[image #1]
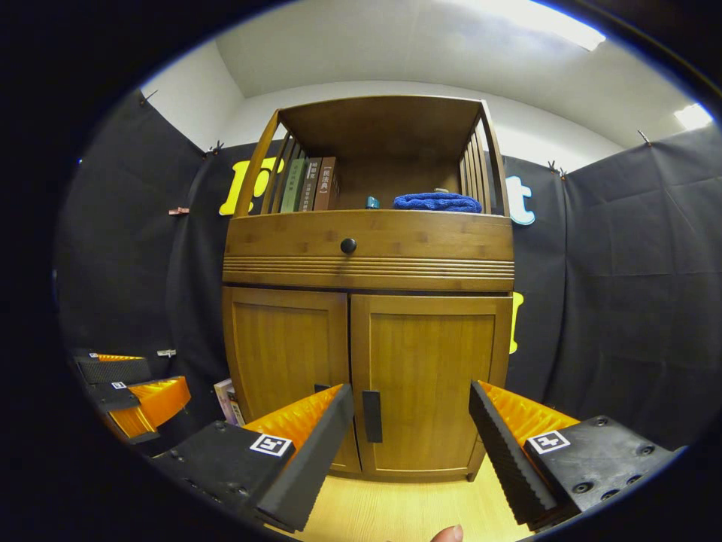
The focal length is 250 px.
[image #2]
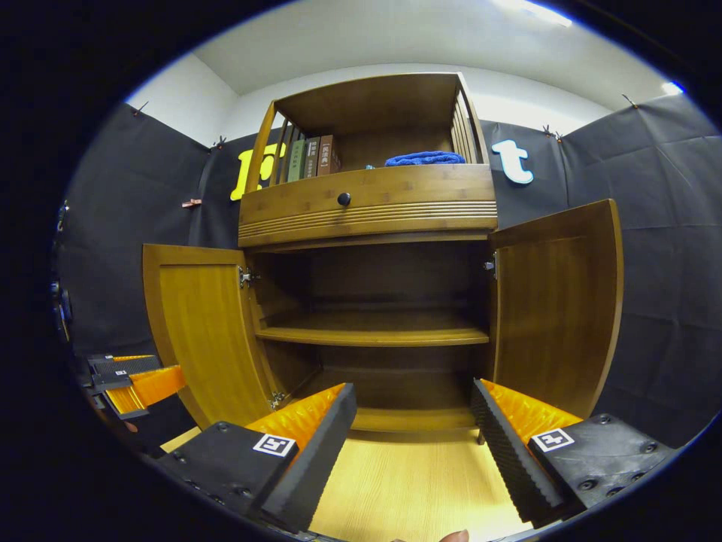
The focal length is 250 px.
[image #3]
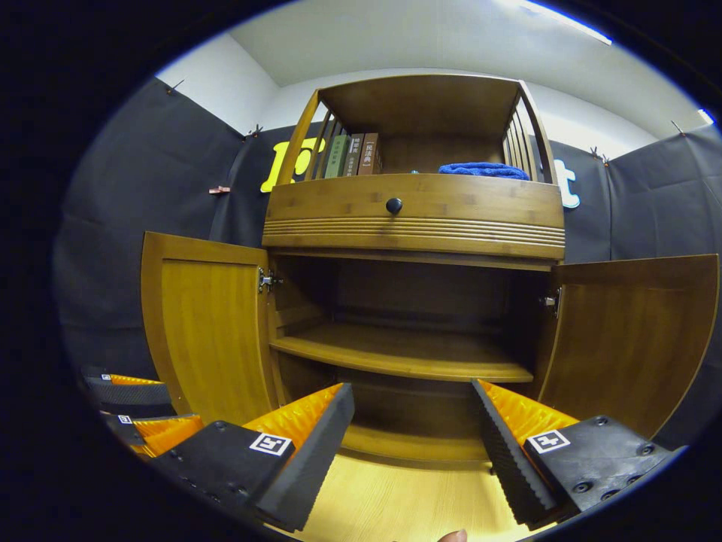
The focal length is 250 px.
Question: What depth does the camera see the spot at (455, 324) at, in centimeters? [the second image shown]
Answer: 54.1

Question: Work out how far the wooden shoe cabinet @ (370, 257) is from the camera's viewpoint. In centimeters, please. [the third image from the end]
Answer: 39.1

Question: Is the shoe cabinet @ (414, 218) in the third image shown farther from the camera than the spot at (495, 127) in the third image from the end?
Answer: No

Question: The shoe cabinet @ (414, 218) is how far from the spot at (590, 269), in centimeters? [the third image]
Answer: 27.1

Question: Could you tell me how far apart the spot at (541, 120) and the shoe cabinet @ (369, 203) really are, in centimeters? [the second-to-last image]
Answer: 141.9

